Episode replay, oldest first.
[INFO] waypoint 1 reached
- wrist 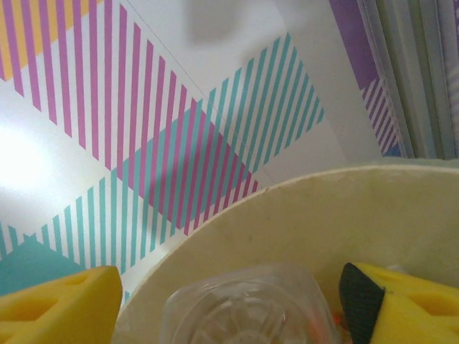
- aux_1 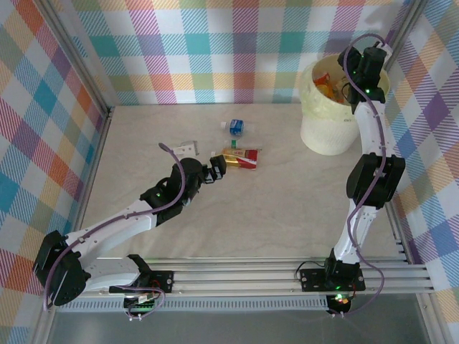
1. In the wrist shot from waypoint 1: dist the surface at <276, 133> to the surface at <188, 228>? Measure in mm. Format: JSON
{"estimate_mm": 122}
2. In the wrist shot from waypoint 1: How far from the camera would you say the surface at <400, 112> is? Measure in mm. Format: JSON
{"estimate_mm": 270}
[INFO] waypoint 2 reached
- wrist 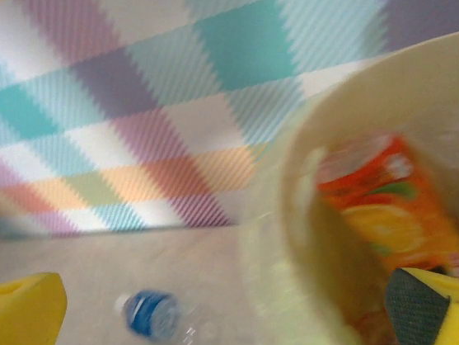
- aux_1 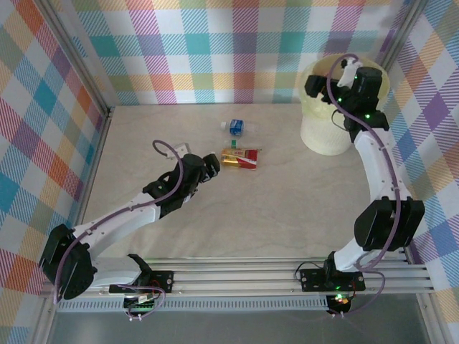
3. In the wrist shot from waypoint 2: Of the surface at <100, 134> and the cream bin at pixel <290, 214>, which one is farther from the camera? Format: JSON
{"estimate": "surface at <100, 134>"}
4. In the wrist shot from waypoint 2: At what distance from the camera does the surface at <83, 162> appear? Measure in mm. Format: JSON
{"estimate_mm": 520}
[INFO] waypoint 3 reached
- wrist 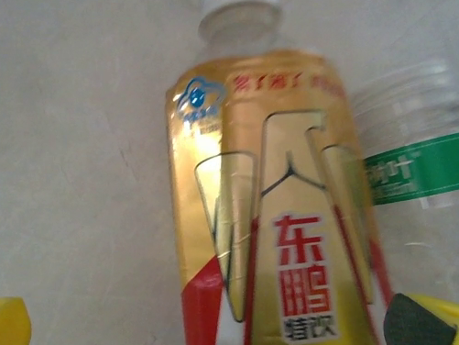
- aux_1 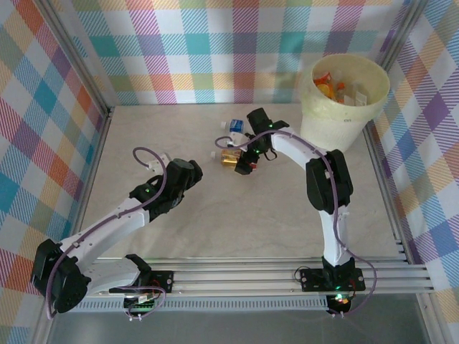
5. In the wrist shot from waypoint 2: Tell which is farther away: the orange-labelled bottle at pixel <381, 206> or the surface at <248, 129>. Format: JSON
{"estimate": "surface at <248, 129>"}
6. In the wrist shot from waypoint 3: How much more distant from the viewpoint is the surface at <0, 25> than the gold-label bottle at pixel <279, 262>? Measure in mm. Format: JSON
{"estimate_mm": 63}
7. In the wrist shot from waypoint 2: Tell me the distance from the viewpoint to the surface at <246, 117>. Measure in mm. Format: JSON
{"estimate_mm": 405}
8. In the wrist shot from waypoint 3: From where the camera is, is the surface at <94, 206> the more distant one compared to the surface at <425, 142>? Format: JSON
{"estimate": true}
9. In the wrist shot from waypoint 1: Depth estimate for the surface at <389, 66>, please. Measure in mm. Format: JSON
{"estimate_mm": 243}
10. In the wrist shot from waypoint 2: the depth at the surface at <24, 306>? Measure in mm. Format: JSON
{"estimate_mm": 74}
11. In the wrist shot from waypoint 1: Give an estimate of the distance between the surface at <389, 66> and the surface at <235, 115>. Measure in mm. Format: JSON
{"estimate_mm": 143}
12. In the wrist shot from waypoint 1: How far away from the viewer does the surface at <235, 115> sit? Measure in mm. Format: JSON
{"estimate_mm": 232}
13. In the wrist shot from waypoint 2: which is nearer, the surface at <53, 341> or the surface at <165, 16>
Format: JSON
{"estimate": "surface at <53, 341>"}
